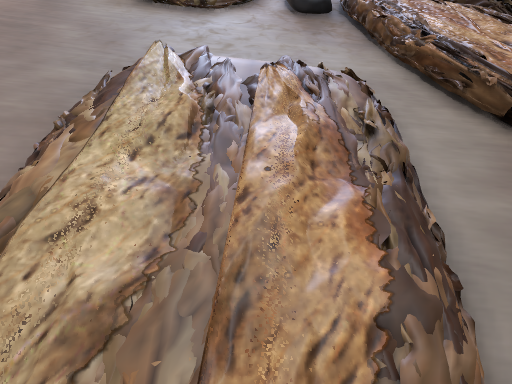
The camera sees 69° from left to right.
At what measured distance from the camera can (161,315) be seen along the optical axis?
20.6cm

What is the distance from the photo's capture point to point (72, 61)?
503mm

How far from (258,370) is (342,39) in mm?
582

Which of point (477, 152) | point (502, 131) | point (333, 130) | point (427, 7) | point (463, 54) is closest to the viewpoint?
point (333, 130)

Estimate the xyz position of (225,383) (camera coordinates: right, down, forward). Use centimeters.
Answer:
(-1.4, 9.0, 17.7)

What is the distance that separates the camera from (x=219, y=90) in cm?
39.5

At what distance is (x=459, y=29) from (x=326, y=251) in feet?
1.689

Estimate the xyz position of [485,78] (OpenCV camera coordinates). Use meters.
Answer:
(0.282, -0.140, 0.460)

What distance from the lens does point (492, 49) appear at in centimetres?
52.0

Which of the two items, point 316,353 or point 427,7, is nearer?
point 316,353

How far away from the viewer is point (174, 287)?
220mm

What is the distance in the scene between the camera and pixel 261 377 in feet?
0.571

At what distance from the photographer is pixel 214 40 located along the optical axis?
587 mm

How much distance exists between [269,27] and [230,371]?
1.947ft

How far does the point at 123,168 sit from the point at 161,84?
5.16 inches

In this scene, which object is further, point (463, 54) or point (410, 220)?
point (463, 54)

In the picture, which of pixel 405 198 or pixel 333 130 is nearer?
pixel 405 198

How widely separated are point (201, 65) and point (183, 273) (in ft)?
0.926

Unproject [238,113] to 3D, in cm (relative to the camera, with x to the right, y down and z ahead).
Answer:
(-1.7, -7.6, 36.3)

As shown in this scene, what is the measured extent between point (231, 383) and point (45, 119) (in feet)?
1.162

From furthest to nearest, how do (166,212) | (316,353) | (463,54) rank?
1. (463,54)
2. (166,212)
3. (316,353)

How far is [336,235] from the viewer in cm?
24.2

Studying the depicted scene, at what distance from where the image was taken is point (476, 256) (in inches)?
12.04
